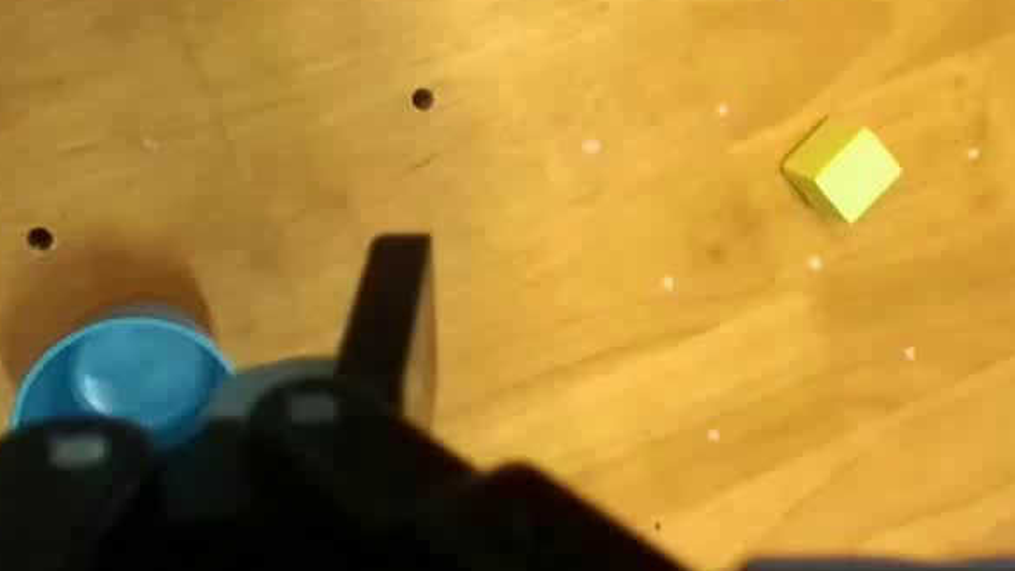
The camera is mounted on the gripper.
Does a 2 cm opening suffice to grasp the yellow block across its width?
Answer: No
